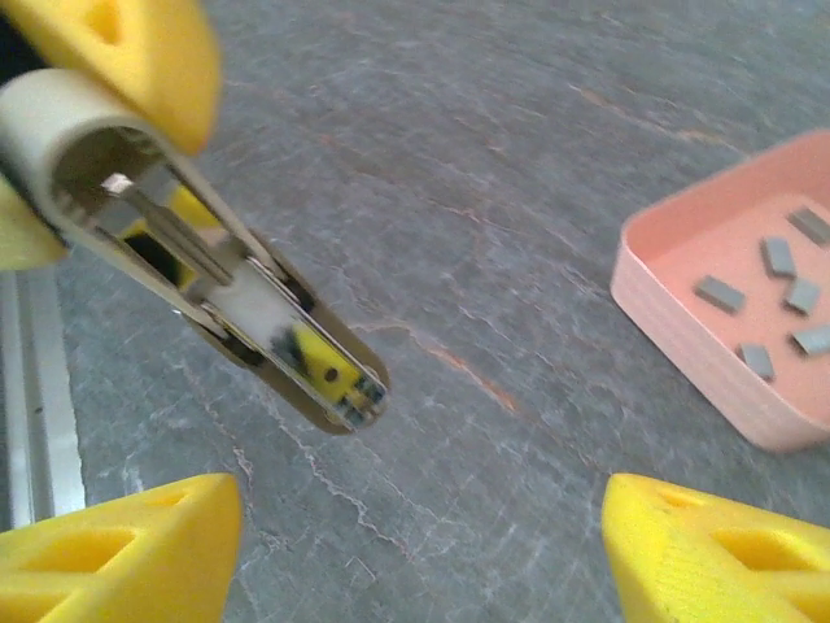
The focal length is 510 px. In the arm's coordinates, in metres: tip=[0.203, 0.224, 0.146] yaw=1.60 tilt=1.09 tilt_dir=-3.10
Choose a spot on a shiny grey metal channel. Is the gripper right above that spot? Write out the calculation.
Shiny grey metal channel: at (42, 438)
Going straight down, the gripper lands at: (425, 593)
Error right in the image ≈ -0.182 m
Error up in the image ≈ 0.064 m
Image right, in the arm's axes = (cos(yaw), sin(yaw)) = (cos(1.60), sin(1.60)) = (-0.029, 1.000)
Image up, in the arm's axes = (-sin(yaw), cos(yaw)) = (-1.000, -0.029)
Move = error right * image right + error up * image up = -0.182 * (-0.029, 1.000) + 0.064 * (-1.000, -0.029) = (-0.059, -0.184) m
New position = tip + move = (0.203, 0.224) + (-0.059, -0.184) = (0.144, 0.040) m
Length of the move = sqrt((-0.059)^2 + (-0.184)^2) = 0.193 m
Lined up (within 0.02 m)? 0.193 >= 0.02, so no
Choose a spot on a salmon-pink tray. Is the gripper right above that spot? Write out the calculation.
Salmon-pink tray: at (707, 230)
Going straight down, the gripper lands at: (425, 593)
Error right in the image ≈ 0.173 m
Error up in the image ≈ 0.194 m
Image right, in the arm's axes = (cos(yaw), sin(yaw)) = (cos(1.60), sin(1.60)) = (-0.029, 1.000)
Image up, in the arm's axes = (-sin(yaw), cos(yaw)) = (-1.000, -0.029)
Move = error right * image right + error up * image up = 0.173 * (-0.029, 1.000) + 0.194 * (-1.000, -0.029) = (-0.199, 0.167) m
New position = tip + move = (0.203, 0.224) + (-0.199, 0.167) = (0.004, 0.391) m
Length of the move = sqrt((-0.199)^2 + 0.167^2) = 0.260 m
Lined up (within 0.02 m)? 0.260 >= 0.02, so no
